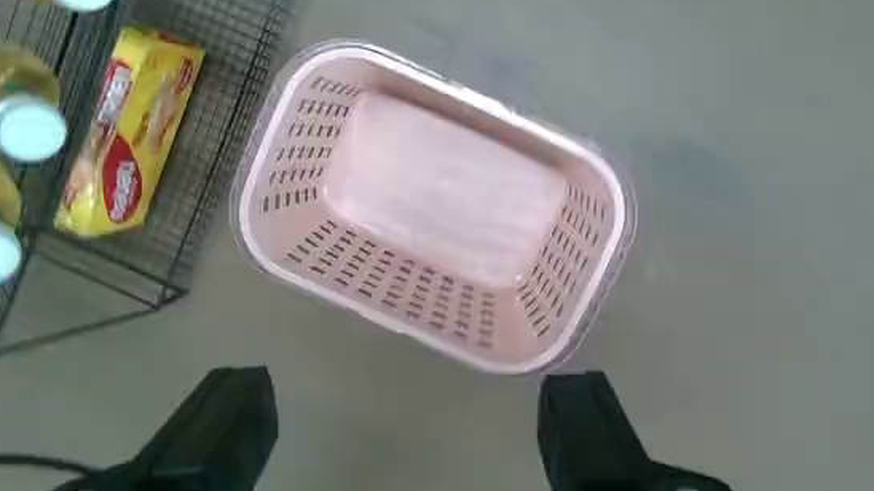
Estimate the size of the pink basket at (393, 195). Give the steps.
Physical span ≈ 29.8 cm
Opposite edges: (254, 129), (607, 290)
Apparent span = √((607 − 254)² + (290 − 129)²) = 388 px
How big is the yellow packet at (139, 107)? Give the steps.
Physical span ≈ 20.0 cm
Opposite edges: (95, 234), (164, 36)
Apparent span = √((164 − 95)² + (234 − 36)²) = 210 px
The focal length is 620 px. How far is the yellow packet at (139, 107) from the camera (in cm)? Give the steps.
Distance = focal length × physical span / apparent span = 620 × 20.0 / 210 = 59.0 cm
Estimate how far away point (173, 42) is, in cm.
57.9
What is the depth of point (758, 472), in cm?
66.7
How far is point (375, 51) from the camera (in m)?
0.47
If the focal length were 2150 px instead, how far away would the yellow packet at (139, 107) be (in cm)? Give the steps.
Distance = focal length × physical span / apparent span = 2150 × 20.0 / 210 = 204.8 cm
